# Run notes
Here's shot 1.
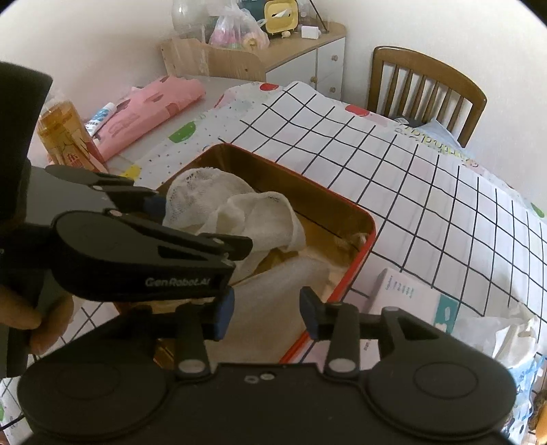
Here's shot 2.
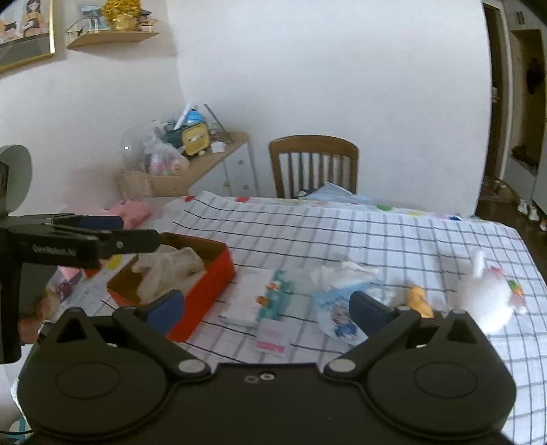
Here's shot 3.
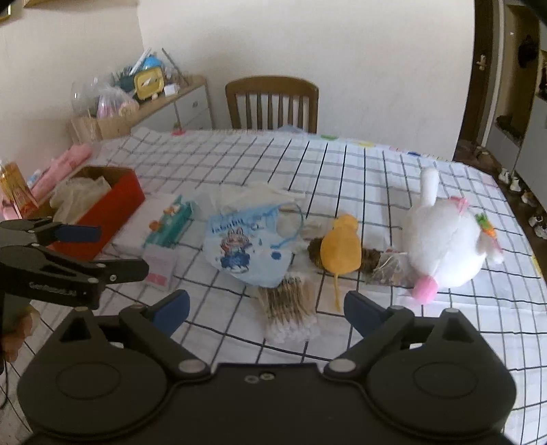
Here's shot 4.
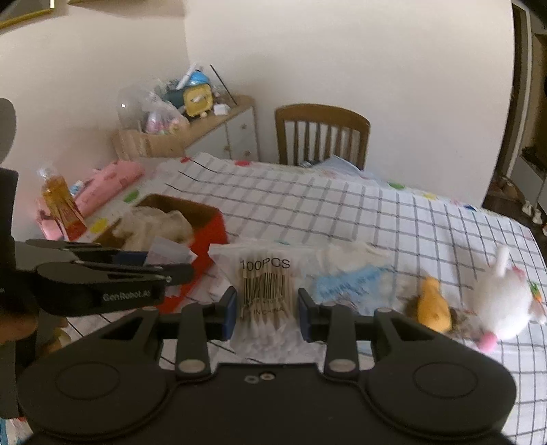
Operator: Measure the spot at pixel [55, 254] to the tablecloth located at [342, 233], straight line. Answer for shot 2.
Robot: 50.8 cm
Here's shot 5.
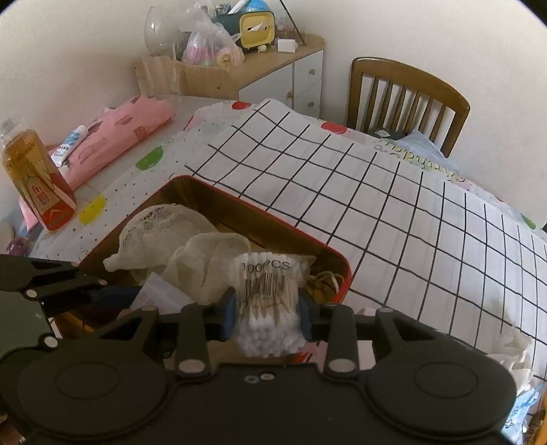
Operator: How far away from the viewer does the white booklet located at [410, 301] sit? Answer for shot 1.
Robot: 18.9 cm
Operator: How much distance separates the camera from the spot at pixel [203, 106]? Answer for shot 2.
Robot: 124.6 cm
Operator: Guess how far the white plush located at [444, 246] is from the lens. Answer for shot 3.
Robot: 20.4 cm
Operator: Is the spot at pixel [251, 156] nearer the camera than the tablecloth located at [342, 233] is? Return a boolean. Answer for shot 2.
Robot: false
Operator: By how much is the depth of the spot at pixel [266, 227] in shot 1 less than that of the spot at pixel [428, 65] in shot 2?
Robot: 57.5 cm
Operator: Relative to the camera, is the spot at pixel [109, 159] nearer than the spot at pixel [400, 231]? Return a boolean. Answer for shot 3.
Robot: false
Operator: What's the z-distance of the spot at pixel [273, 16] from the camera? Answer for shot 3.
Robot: 80.9 cm
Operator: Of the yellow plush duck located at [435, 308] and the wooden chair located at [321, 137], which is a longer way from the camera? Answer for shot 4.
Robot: the wooden chair
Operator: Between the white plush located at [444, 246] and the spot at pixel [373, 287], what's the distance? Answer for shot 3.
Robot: 8.8 cm
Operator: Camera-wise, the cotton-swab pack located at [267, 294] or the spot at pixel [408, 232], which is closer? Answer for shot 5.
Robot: the cotton-swab pack located at [267, 294]
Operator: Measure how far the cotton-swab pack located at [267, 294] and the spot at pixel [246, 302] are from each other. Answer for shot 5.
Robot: 1.2 cm
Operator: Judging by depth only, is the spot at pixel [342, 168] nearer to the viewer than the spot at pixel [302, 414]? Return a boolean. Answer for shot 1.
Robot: false
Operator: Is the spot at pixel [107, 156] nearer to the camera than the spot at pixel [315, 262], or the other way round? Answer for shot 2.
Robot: the spot at pixel [315, 262]
